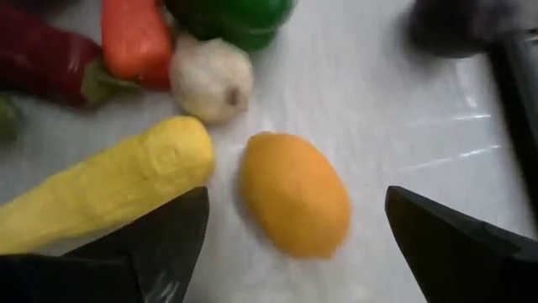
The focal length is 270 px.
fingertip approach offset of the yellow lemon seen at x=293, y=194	25 millimeters
